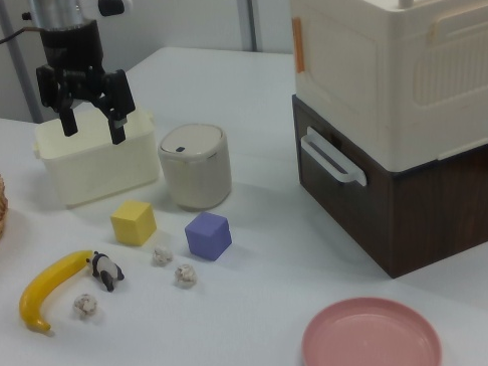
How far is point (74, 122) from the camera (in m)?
0.903
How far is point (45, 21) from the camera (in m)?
0.764
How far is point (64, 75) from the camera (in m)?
0.839
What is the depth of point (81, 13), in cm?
76.9
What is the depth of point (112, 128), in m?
0.840
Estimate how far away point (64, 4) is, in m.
0.753
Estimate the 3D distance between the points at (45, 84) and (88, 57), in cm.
10.5
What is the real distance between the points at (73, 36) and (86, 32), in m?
0.018
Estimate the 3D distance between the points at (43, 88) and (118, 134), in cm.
13.4
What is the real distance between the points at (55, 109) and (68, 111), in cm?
2.0
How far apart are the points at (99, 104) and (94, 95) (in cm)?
1.5
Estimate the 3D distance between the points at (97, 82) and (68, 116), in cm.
10.3
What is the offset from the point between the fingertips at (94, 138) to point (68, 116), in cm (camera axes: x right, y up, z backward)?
-4.0, 3.3, -0.7
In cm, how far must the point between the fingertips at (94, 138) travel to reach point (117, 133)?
5.7
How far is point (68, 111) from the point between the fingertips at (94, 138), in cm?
5.7
